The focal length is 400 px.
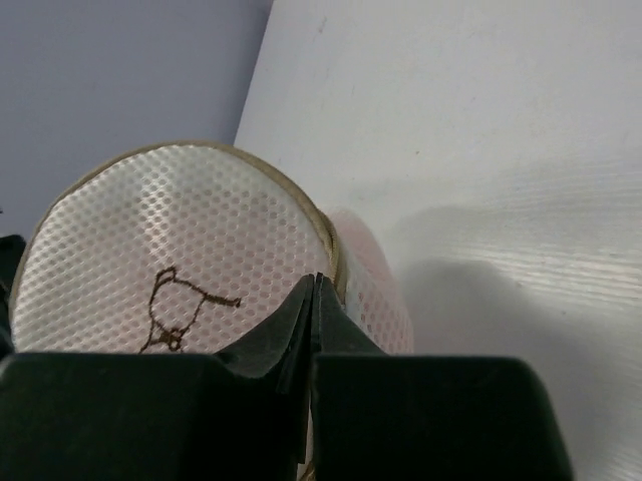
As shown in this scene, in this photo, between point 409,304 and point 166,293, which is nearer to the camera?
point 166,293

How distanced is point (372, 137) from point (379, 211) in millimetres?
91

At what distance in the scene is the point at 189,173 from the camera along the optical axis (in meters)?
0.18

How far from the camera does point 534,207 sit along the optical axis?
261 mm

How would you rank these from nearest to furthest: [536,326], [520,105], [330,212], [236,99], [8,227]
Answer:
1. [536,326]
2. [520,105]
3. [330,212]
4. [8,227]
5. [236,99]

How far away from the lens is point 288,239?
168 millimetres

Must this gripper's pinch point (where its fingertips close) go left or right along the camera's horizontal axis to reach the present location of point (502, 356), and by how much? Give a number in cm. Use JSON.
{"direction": "right", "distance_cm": 11.6}

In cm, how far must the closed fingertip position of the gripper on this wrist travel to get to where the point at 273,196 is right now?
4.7

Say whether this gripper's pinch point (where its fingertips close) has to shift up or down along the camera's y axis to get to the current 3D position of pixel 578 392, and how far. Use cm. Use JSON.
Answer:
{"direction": "down", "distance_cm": 6.6}

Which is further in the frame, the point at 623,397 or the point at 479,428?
the point at 623,397

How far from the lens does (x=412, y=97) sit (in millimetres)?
388

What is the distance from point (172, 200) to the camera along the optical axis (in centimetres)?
17.6

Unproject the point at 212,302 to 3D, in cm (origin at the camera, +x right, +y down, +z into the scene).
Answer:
(-5.1, 2.8, 17.0)

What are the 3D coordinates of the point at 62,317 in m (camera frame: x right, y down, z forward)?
(-0.117, 0.034, 0.171)

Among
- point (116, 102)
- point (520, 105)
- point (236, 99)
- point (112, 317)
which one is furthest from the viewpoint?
point (236, 99)

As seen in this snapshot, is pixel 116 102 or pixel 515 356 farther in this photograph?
pixel 116 102

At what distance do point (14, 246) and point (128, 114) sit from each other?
1.739 ft

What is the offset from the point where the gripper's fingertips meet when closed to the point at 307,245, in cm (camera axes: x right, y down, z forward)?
(-0.4, -1.6, 1.6)

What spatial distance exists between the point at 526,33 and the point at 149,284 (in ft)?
1.05

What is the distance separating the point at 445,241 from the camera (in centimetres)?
31.1

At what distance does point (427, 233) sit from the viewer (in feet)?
1.08

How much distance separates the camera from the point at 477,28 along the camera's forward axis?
343 mm

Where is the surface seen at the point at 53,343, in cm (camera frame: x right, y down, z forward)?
(-12.0, 4.6, 17.0)

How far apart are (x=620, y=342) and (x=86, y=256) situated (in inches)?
10.50

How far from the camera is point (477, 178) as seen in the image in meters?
0.30

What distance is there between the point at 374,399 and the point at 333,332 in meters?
0.06
